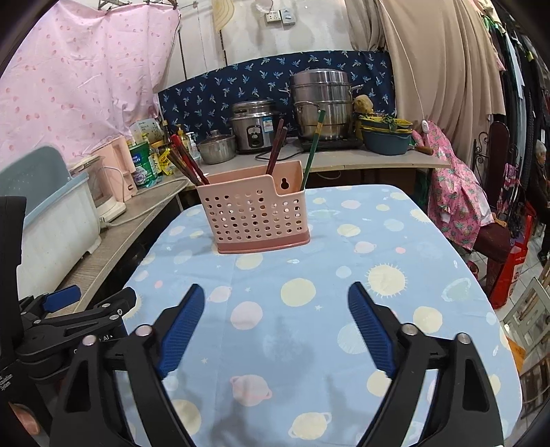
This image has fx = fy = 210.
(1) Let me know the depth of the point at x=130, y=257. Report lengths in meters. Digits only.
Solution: 0.561
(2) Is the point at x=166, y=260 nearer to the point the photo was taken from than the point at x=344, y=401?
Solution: no
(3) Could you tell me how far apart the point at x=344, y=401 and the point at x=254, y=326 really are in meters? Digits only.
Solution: 0.155
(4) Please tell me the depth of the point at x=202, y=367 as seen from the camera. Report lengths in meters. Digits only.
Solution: 0.220
